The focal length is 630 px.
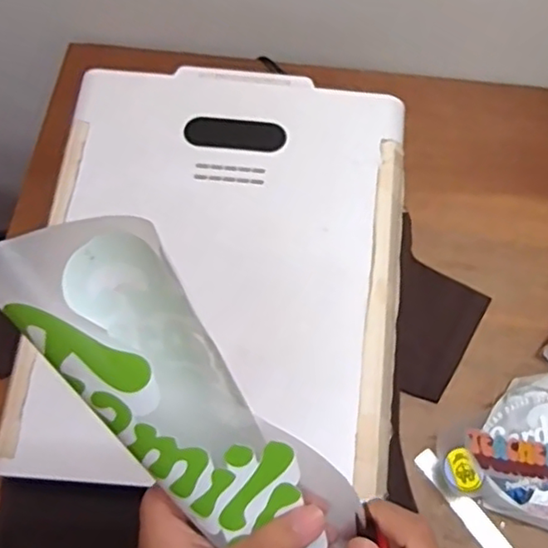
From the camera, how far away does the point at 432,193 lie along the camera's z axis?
0.951 m

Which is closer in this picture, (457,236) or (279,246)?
(279,246)

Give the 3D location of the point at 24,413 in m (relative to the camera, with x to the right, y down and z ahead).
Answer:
(-0.253, 0.145, 0.666)

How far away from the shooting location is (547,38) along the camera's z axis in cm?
102.4

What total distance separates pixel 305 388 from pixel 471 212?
1.437 ft

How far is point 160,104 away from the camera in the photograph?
0.813 metres

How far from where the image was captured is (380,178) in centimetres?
76.8

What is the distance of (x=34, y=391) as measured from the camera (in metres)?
0.667

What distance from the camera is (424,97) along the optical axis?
104.4 cm

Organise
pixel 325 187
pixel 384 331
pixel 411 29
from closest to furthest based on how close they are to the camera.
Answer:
pixel 384 331 < pixel 325 187 < pixel 411 29

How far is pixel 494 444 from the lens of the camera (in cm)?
74.7

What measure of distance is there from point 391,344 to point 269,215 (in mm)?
206

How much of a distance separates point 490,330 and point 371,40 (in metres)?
0.527

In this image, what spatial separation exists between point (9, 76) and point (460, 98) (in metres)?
1.282

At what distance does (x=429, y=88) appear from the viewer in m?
1.070

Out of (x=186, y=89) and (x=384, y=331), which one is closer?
(x=384, y=331)

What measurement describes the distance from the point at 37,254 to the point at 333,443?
16.61 inches

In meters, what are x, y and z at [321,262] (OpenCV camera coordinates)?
(0.056, -0.011, 0.720)

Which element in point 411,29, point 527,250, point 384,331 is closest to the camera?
point 384,331

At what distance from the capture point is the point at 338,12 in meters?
1.054

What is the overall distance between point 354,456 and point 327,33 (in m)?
0.728

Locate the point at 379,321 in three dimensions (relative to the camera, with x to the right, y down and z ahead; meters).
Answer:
(0.119, 0.053, 0.691)

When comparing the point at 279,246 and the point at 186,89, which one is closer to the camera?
the point at 279,246
